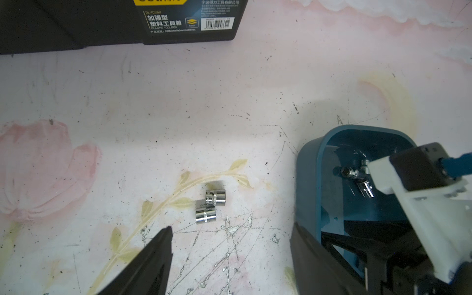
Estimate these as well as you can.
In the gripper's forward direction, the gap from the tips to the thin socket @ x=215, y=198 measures 0.096 meters.
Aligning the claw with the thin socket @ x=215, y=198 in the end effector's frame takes 0.022 meters left and 0.064 meters down.
